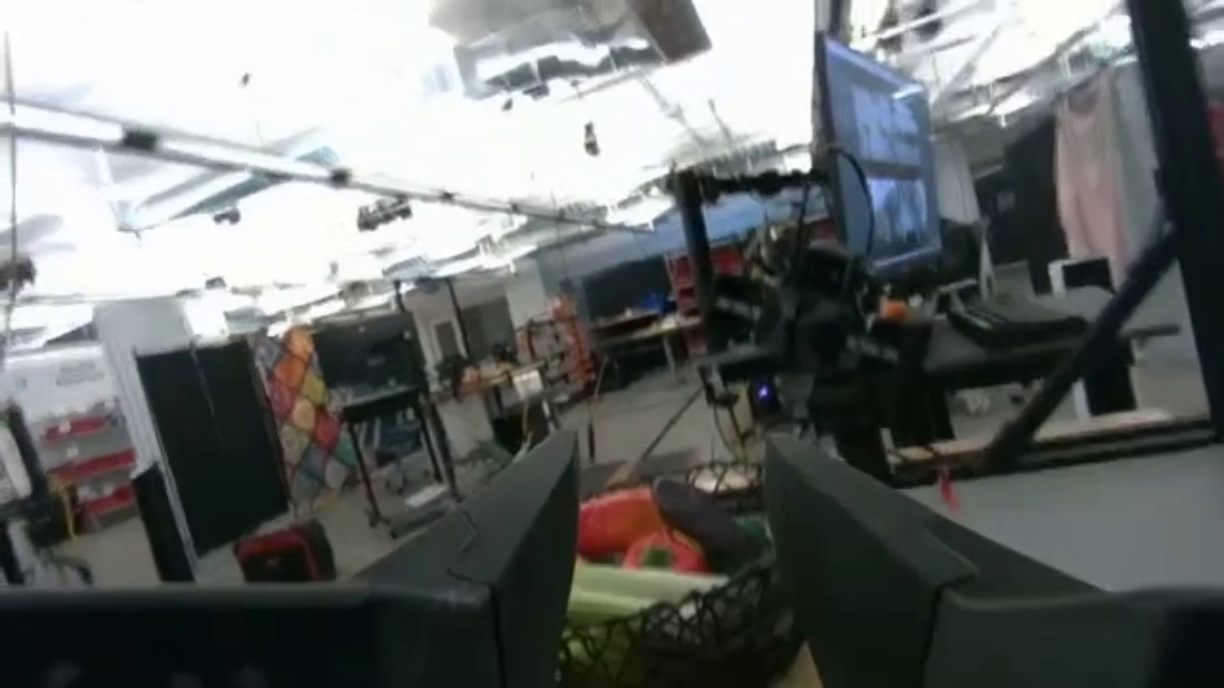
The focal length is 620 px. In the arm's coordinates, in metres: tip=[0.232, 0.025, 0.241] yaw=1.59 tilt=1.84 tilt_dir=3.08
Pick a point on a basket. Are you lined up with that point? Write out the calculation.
Basket: at (706, 622)
Where the gripper would land if lowered vertically: below the image
Error right in the image ≈ -0.002 m
Error up in the image ≈ 0.282 m
Image right, in the arm's axes = (cos(yaw), sin(yaw)) = (cos(1.59), sin(1.59)) = (-0.019, 1.000)
Image up, in the arm's axes = (-sin(yaw), cos(yaw)) = (-1.000, -0.019)
Move = error right × image right + error up × image up = -0.002 × (-0.019, 1.000) + 0.282 × (-1.000, -0.019) = (-0.282, -0.007) m
Target = tip + move = (0.232, 0.025) + (-0.282, -0.007) = (-0.050, 0.018) m
Length of the move = √((-0.282)² + (-0.007)²) = 0.282 m
Lined up (within 0.02 m)? 0.282 ≥ 0.02, so no
